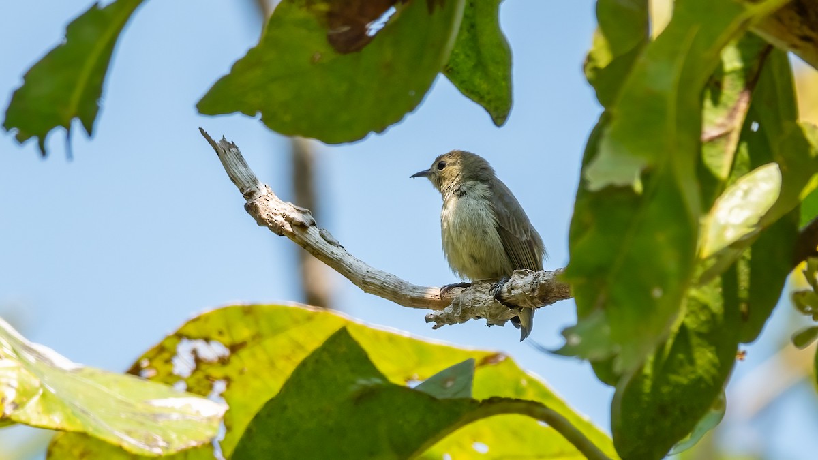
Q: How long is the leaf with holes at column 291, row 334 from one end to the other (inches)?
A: 6.8
